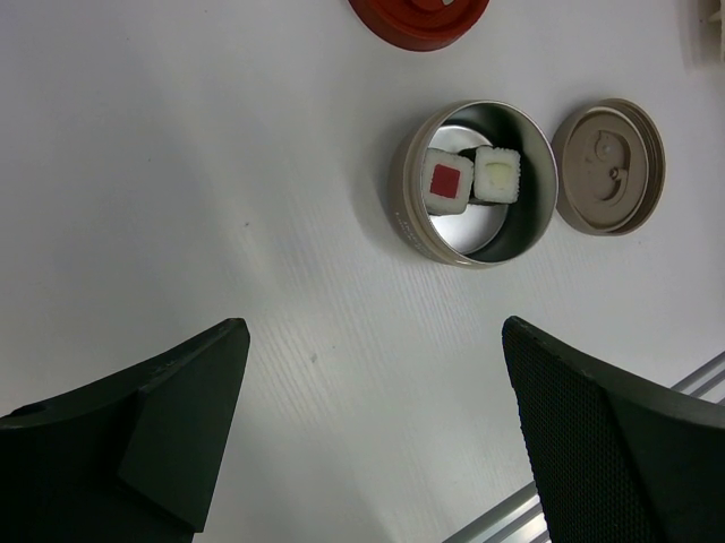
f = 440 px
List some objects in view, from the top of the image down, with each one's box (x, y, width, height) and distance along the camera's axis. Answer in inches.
1. brown round lid: [554, 100, 111, 135]; 15.3 in
2. round metal tin: [389, 101, 168, 168]; 13.7 in
3. sushi roll: [462, 146, 58, 58]; 12.7 in
4. sushi roll: [421, 148, 53, 67]; 12.1 in

